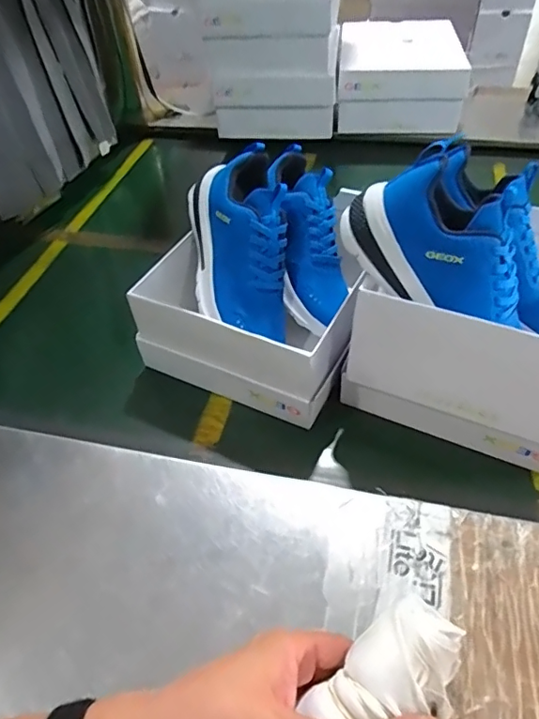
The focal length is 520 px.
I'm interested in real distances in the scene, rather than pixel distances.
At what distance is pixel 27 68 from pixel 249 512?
0.73 meters

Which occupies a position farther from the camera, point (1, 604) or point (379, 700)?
point (1, 604)

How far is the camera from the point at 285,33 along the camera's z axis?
903 mm

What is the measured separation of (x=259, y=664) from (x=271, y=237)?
441mm

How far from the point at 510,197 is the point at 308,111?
25.52 inches

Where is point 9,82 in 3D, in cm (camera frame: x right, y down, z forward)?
(-37.2, -39.8, 74.8)

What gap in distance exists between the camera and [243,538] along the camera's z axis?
465mm

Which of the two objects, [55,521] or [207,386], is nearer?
[55,521]

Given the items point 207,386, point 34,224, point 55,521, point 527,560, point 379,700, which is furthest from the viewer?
point 34,224

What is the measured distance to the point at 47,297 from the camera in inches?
31.33

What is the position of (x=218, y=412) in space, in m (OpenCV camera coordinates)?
(-0.058, 0.061, 0.596)

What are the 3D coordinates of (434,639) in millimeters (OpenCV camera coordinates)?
(86, 147, 273)

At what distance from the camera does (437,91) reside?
958mm

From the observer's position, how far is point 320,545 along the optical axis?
0.46 metres

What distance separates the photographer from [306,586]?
1.433ft

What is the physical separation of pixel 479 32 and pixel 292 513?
7.358 feet

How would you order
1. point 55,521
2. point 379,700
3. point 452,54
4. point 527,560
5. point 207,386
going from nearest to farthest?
point 379,700 → point 527,560 → point 55,521 → point 207,386 → point 452,54

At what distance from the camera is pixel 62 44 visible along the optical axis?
33.29 inches

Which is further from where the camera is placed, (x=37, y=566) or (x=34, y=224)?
(x=34, y=224)

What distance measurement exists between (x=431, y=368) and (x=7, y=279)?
610 mm

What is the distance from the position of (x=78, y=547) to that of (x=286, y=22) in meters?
0.88

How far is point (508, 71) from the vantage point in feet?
7.15

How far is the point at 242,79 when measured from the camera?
95.1cm
